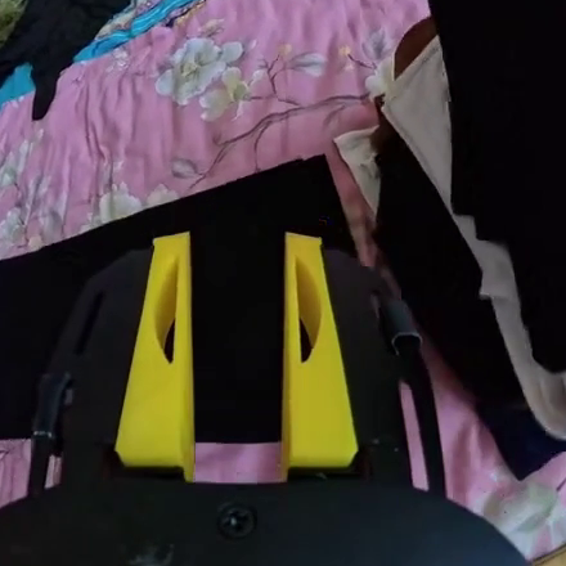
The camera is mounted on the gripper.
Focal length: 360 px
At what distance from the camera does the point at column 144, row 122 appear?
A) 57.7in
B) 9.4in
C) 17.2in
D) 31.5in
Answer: C) 17.2in
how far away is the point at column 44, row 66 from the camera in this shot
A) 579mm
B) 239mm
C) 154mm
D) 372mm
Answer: A) 579mm
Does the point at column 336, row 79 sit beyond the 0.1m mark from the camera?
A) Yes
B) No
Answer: A) Yes
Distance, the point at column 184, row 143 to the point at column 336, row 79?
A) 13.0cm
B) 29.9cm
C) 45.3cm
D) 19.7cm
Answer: D) 19.7cm
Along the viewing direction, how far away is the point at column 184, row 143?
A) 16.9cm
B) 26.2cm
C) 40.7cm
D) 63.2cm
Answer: C) 40.7cm
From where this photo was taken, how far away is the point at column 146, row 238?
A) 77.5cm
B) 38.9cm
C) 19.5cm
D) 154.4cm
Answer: B) 38.9cm
